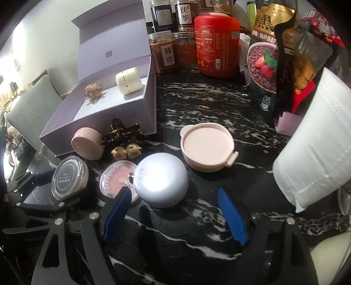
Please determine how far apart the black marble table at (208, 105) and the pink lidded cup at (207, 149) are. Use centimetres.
10.5cm

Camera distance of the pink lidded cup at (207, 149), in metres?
0.139m

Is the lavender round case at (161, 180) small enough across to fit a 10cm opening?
Yes

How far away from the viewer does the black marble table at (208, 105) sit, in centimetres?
21.0cm

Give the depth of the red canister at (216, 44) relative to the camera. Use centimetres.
19.7cm

